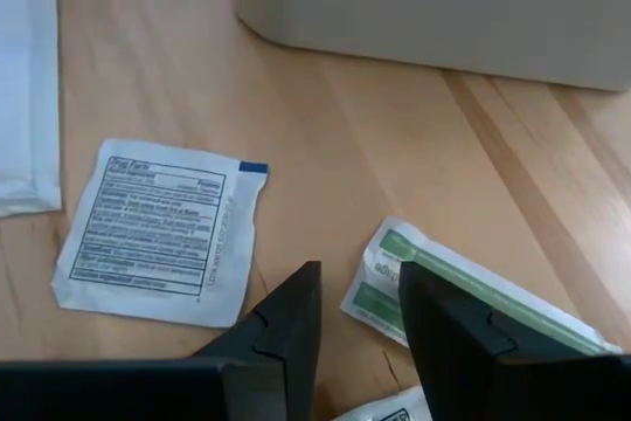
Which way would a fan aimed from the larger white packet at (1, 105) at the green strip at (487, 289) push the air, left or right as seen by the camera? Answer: right
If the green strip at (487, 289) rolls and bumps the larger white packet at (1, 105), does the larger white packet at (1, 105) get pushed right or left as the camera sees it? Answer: left
